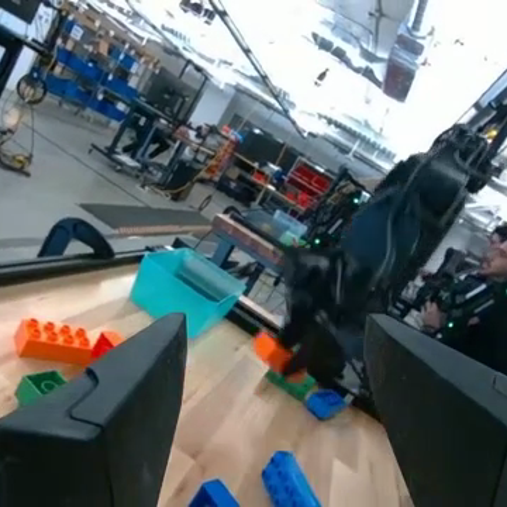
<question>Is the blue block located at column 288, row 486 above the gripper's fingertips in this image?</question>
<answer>no</answer>
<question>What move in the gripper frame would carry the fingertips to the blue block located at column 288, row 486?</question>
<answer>3.0 centimeters to the right; 27.5 centimeters down; 21.5 centimeters forward</answer>
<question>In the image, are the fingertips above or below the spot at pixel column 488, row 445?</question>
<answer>above</answer>
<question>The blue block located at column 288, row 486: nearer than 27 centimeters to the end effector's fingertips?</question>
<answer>no</answer>
